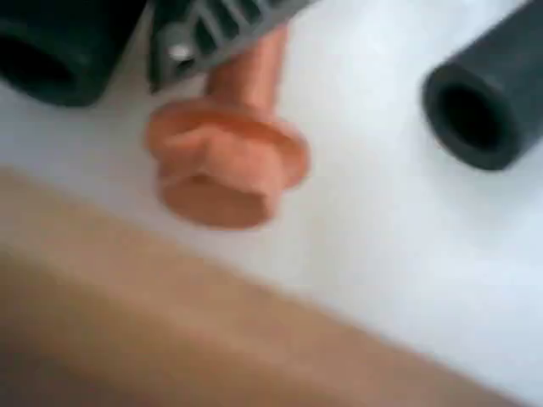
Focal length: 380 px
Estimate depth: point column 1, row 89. 12.3 centimetres
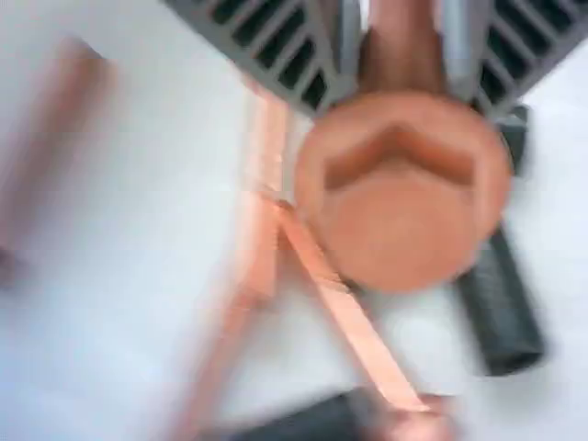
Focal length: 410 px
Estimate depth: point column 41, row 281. 24.0 centimetres
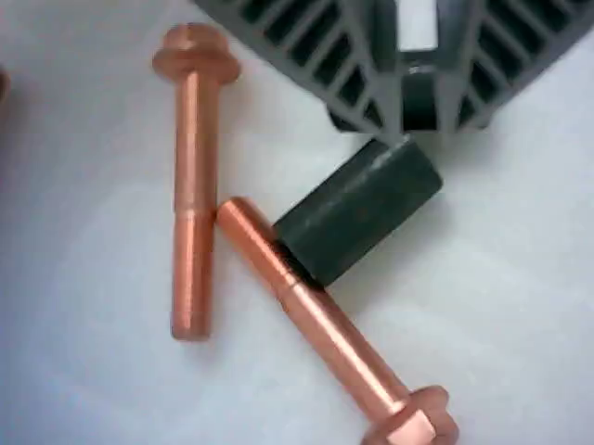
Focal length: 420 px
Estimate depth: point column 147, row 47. 16.5 centimetres
